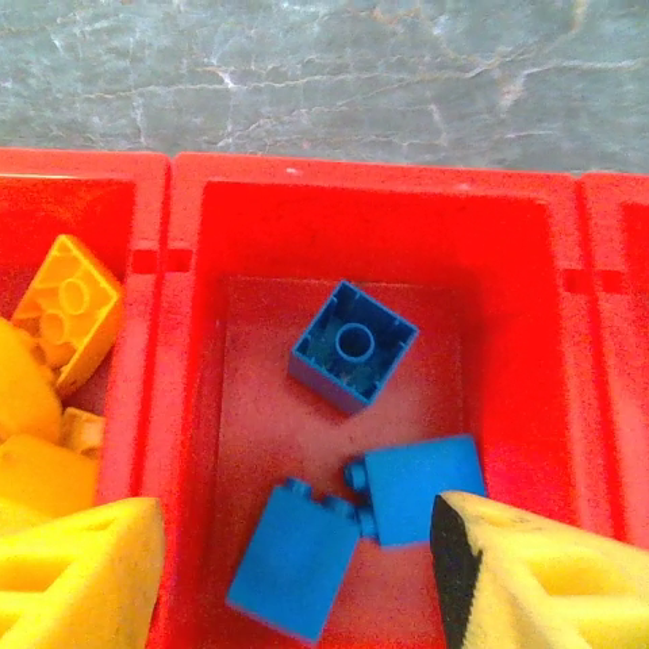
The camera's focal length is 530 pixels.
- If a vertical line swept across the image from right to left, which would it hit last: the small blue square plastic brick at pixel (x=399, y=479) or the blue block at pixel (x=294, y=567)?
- the blue block
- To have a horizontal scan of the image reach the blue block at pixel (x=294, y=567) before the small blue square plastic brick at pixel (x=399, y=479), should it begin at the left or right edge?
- left
